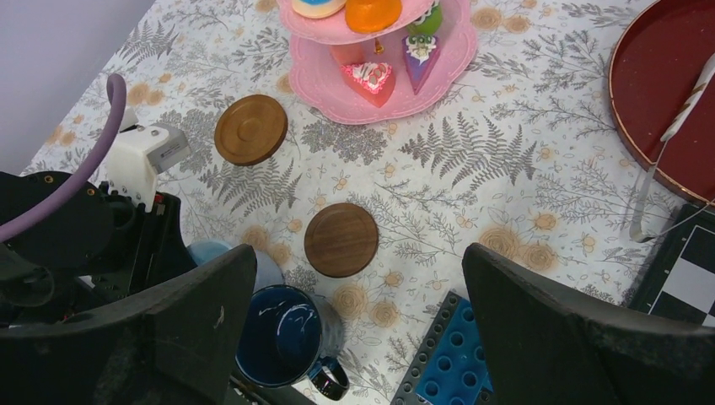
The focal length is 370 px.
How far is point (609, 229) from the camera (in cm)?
36.8
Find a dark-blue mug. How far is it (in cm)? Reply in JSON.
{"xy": [293, 332], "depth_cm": 39.8}
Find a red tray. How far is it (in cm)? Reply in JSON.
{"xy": [663, 50], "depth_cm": 41.3}
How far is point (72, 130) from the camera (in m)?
0.617
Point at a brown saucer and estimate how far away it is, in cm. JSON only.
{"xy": [341, 232], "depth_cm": 43.0}
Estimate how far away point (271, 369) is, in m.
0.351
